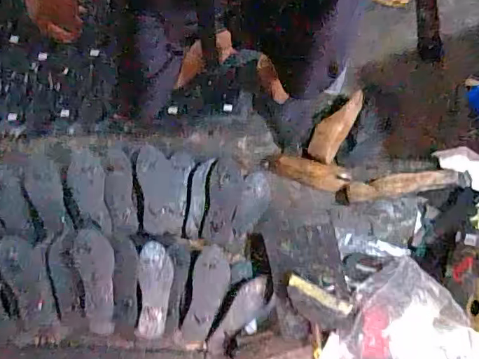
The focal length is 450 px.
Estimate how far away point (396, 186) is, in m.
1.285
